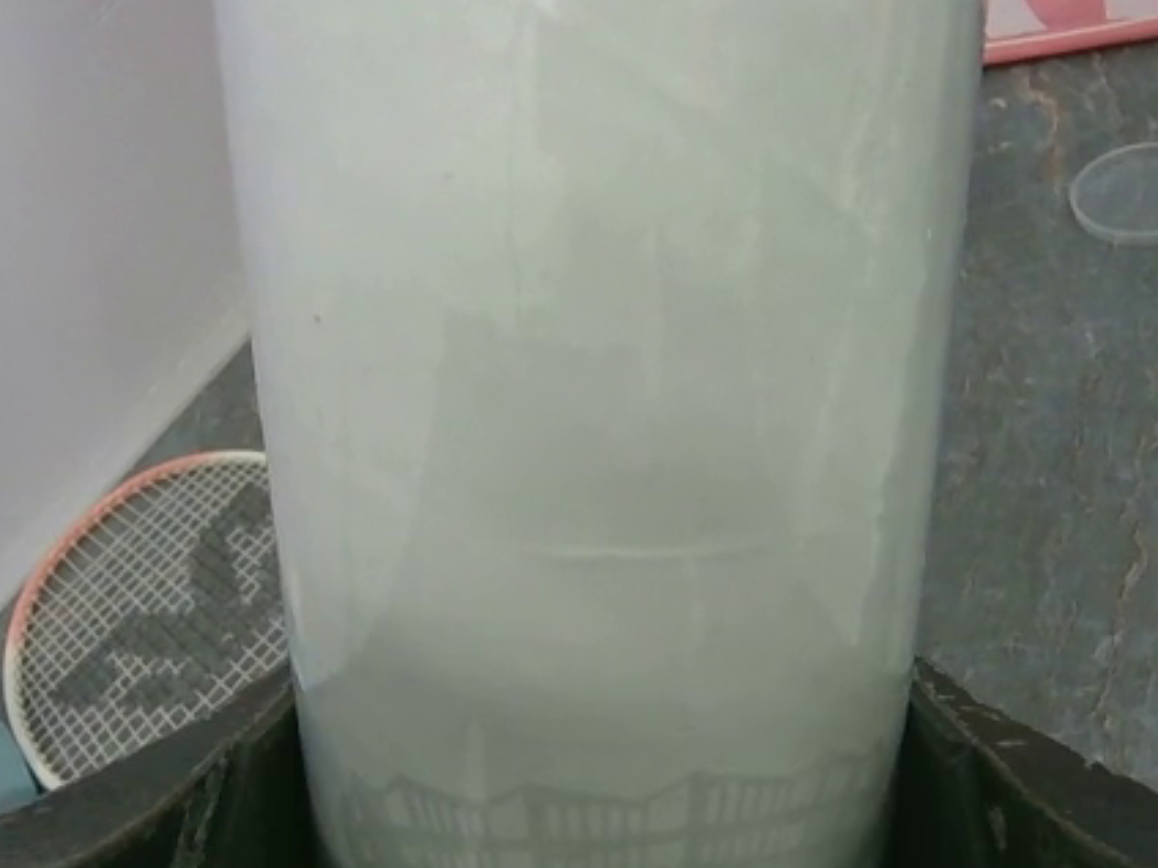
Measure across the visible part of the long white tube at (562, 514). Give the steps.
True size ≈ 5.8 cm
Opposite edges: (275, 514), (926, 514)
Apparent size = 926 - 275 = 651 px
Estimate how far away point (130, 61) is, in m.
0.612
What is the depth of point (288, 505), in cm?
9.3
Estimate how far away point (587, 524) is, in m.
0.082
